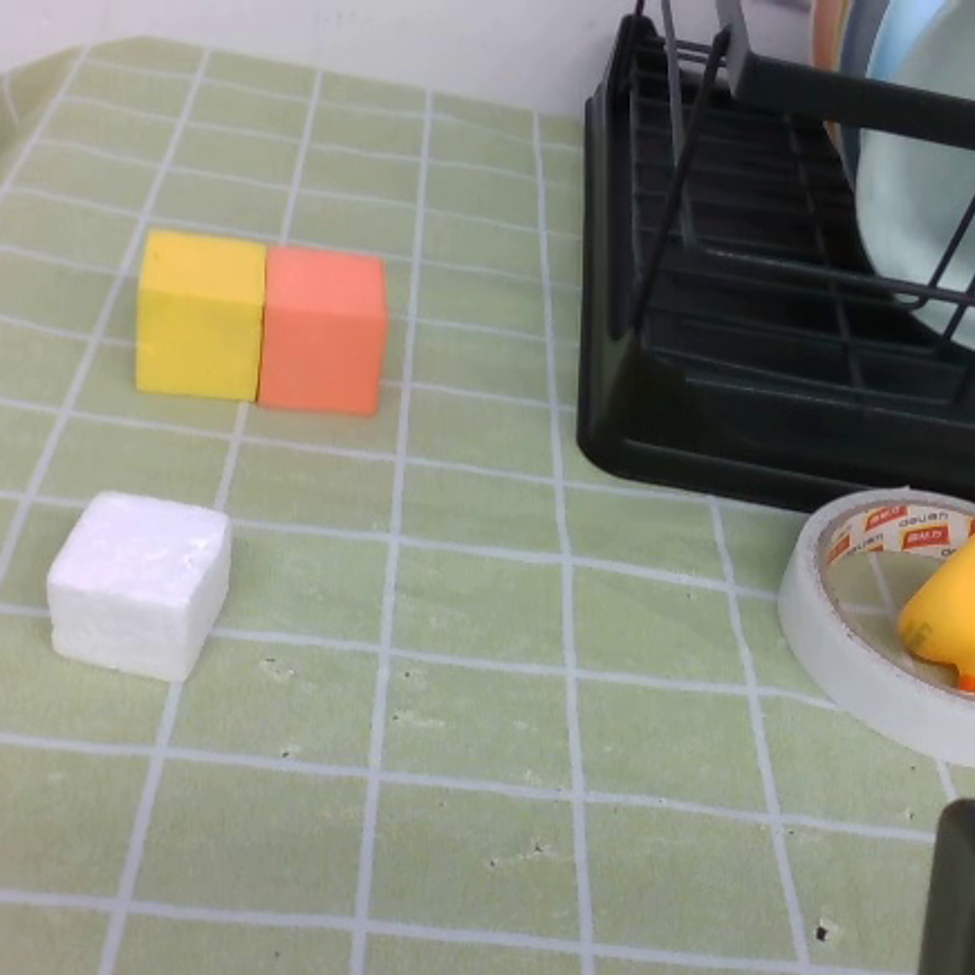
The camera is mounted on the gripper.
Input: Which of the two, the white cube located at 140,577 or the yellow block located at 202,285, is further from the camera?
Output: The yellow block.
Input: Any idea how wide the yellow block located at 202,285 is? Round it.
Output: 4 centimetres.
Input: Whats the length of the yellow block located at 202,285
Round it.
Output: 5 centimetres.
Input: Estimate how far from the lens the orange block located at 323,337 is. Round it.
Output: 42 centimetres.
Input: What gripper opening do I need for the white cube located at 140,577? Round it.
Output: 4 centimetres.
